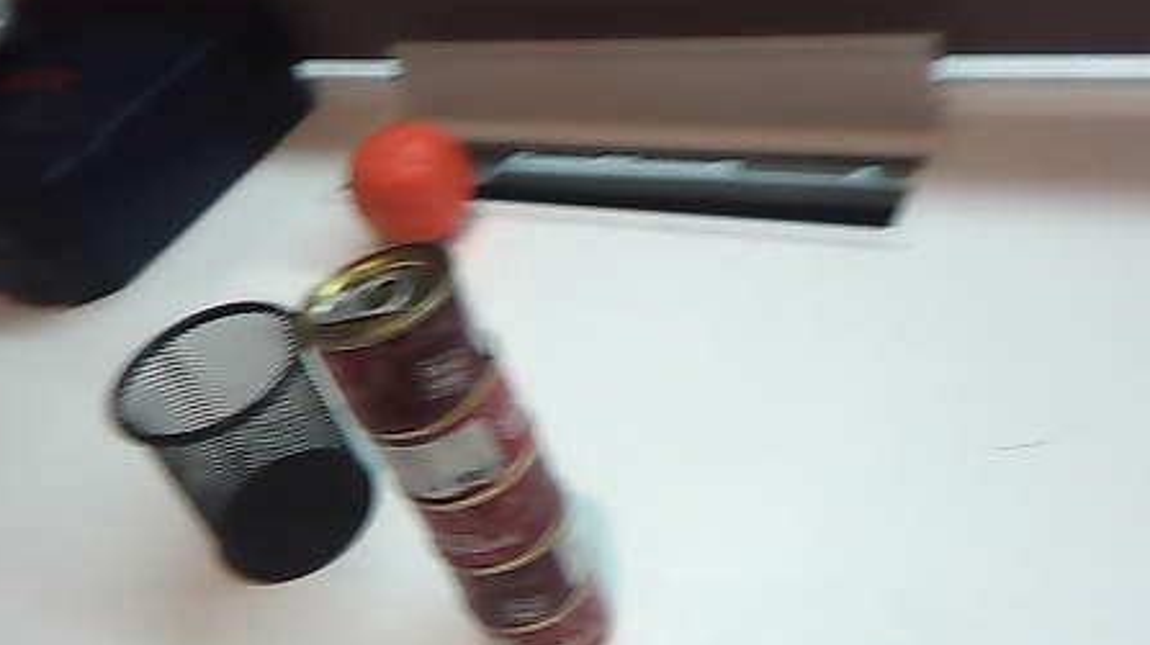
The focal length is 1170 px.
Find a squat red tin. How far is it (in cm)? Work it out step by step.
Pixel: (387, 325)
Edge pixels: (329, 370), (464, 312)
Size in pixels = sqrt((464 - 329)^2 + (370 - 312)^2) = 147 px
Real size: about 4.5 cm
Depth = focal length * real size / size in pixels = 1170 * 4.5 / 147 = 35.8 cm
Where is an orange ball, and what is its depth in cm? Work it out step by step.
Pixel: (410, 165)
Edge pixels: (351, 181), (472, 181)
Size in pixels = 472 - 351 = 121 px
Real size: about 7.1 cm
Depth = focal length * real size / size in pixels = 1170 * 7.1 / 121 = 68.7 cm
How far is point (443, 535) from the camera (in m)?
0.405
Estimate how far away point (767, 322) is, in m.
0.572
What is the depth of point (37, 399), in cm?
70.7
